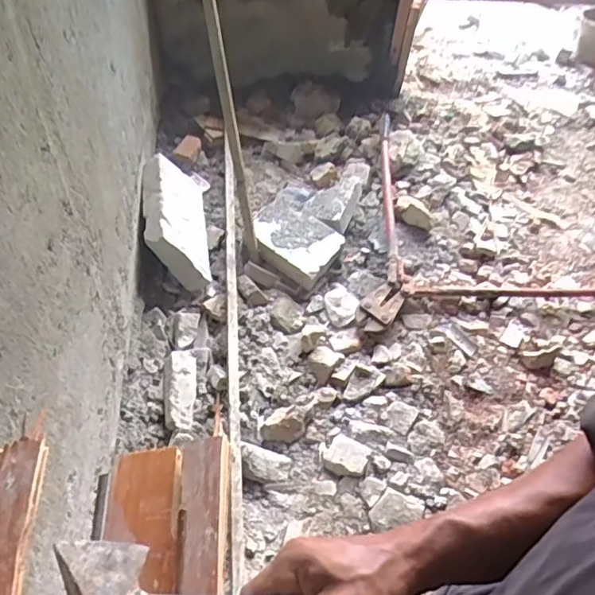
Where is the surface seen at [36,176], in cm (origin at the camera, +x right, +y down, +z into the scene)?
(-38.7, -18.0, 82.2)

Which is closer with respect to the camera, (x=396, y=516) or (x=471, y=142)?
(x=396, y=516)

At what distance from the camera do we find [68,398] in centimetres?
92.8

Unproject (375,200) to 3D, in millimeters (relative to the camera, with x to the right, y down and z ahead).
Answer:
(258, -319, 1830)

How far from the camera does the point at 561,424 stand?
143.5cm

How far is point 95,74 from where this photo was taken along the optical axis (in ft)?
3.834

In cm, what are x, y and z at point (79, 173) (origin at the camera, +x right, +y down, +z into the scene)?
(-40.7, -23.2, 103.4)

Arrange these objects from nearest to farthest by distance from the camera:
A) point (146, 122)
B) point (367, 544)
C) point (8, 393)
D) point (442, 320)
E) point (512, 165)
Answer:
1. point (367, 544)
2. point (8, 393)
3. point (442, 320)
4. point (146, 122)
5. point (512, 165)

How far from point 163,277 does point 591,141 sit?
1.830 metres

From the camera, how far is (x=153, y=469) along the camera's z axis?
479mm

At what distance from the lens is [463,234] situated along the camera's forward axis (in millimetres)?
1792

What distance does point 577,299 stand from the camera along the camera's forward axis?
167.3cm

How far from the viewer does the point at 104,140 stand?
1240 millimetres

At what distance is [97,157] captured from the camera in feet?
3.798

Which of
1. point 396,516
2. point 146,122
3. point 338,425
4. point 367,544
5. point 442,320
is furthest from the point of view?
point 146,122

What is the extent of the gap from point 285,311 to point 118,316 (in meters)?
0.473

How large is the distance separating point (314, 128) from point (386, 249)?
0.607 m

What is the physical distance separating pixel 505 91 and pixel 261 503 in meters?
2.072

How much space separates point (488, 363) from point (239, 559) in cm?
81.8

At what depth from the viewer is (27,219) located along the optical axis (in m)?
0.785

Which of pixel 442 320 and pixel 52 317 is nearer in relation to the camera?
pixel 52 317

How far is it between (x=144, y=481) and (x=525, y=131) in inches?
85.80
